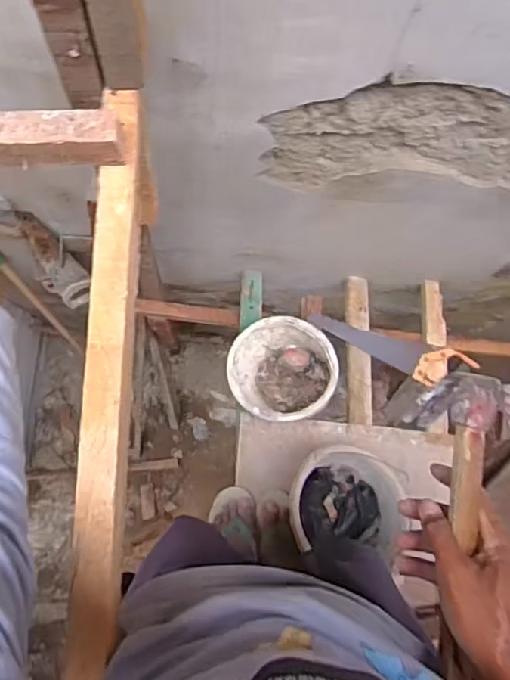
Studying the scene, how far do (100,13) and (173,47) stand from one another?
0.708 feet

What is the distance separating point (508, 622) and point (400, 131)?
2.027 ft

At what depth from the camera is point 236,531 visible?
142.5 centimetres

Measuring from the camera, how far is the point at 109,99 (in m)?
0.55

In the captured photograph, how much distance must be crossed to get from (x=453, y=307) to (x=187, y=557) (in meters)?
1.37

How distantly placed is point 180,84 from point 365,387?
101.6 centimetres

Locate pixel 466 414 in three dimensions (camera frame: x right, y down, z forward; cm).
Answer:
(17.5, 5.5, 54.7)

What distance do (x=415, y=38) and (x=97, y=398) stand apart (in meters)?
0.52

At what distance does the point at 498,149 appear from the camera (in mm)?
894

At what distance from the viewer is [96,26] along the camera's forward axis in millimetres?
451

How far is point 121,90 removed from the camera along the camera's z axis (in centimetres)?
55.2

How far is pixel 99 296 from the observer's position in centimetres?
51.7

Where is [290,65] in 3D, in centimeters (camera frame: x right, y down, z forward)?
(4.3, -34.8, 68.4)

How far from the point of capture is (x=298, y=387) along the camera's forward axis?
1458mm

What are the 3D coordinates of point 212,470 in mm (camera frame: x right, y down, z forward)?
(-206, 518, 2598)

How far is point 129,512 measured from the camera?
2539 mm

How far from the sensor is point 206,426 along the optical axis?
2.58 meters
